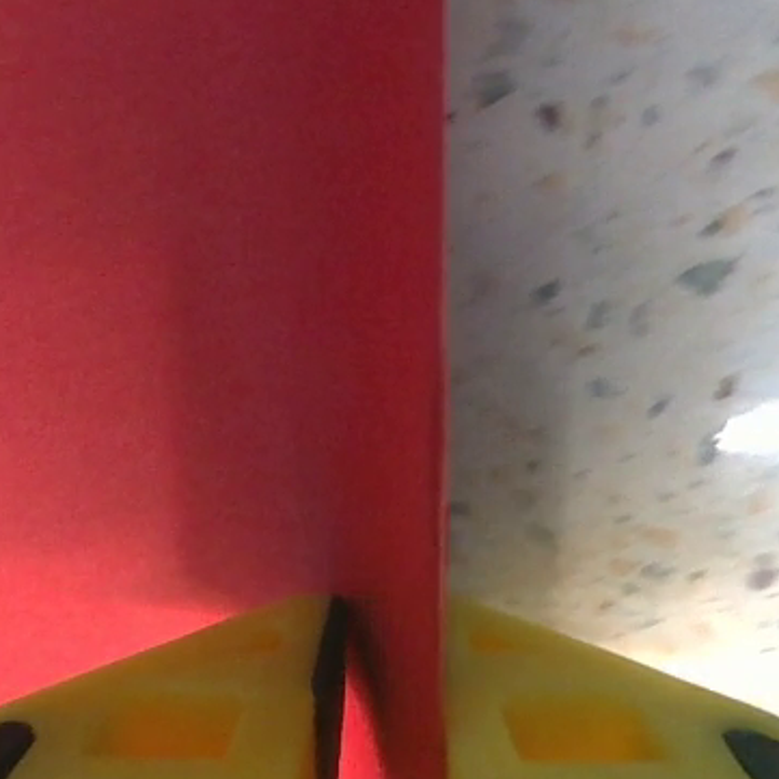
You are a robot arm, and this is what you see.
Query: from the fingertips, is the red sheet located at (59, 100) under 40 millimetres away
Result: No.
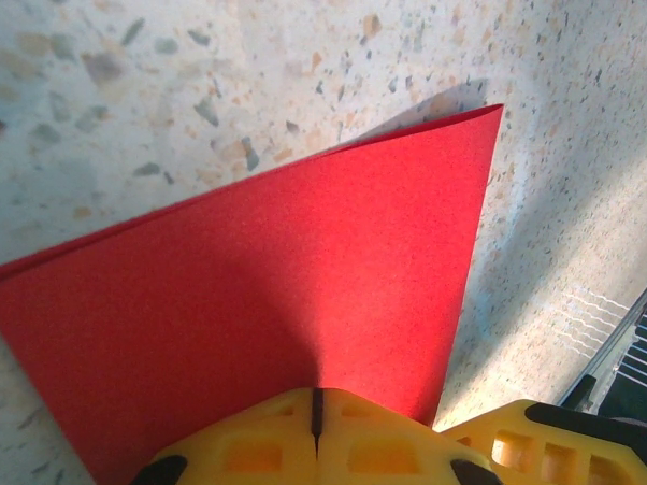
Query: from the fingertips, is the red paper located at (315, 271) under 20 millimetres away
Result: No.
